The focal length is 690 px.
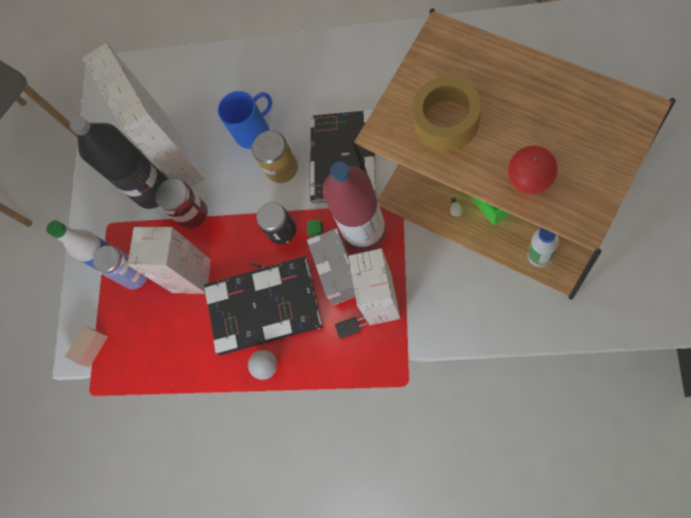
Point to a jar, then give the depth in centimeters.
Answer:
(117, 267), 136.6 centimeters

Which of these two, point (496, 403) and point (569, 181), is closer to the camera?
point (569, 181)

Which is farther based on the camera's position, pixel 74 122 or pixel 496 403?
pixel 496 403

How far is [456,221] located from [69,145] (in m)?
1.90

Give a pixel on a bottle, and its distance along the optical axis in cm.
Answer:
(355, 207), 119.1 cm

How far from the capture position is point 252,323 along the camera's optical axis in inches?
54.54

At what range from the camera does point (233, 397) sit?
7.574ft

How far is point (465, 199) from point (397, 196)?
0.460 ft

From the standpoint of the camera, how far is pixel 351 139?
1.48 meters

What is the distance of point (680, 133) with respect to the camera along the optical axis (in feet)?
4.53

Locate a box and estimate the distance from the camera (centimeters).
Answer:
(373, 287), 122.0 centimeters

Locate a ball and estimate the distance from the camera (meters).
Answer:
(262, 365), 1.324 meters

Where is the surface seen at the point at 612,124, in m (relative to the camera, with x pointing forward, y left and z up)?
(1.103, -0.431, 0.217)

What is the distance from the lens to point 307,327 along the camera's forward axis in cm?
136.3

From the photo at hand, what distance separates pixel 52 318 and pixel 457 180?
189.2cm

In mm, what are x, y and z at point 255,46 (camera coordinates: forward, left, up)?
(1613, 210, 496)

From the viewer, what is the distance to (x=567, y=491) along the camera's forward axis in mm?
2051

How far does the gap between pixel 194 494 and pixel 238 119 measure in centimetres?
130.1

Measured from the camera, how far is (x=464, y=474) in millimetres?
2115

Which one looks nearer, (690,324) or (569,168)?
(569,168)

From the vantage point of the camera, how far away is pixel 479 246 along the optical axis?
1374 millimetres
